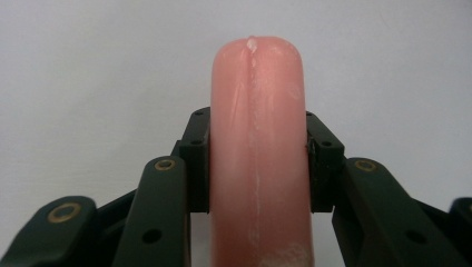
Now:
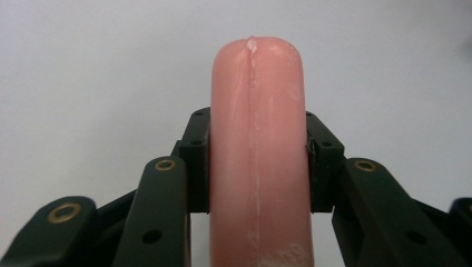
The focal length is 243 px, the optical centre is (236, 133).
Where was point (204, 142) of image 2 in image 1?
on the gripper
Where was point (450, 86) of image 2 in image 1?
[452, 52]
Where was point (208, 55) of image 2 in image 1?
[77, 23]
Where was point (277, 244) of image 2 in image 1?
moved
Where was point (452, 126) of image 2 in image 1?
[453, 113]
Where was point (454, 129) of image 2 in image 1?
[456, 117]
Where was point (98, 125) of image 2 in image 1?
out of view
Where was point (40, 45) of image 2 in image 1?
out of view
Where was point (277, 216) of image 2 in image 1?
moved
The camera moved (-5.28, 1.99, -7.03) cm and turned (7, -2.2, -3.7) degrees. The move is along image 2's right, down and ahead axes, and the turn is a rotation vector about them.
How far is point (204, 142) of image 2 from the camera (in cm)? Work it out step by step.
Match in image 1: it moves with the camera, so can't triangulate
Depth by eye ≈ 8.1 cm
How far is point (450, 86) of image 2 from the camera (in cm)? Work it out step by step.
Match in image 1: (452, 52)
Lens distortion: small
Without the rotation = (452, 52) rotated by (-7, 2.2, 3.7) degrees = (466, 96)
Parallax in x = 466 - 450 = 16 px
Pixels from centre = 466 - 236 = 230 px
Depth = (focal length * move right - pixels from centre * move ahead) / parallax = (243 * (-5.28) - 230 * (-7.03)) / 16 = (-1283.04 - (-1616.9)) / 16 = 333.86 / 16 = 20.9 cm
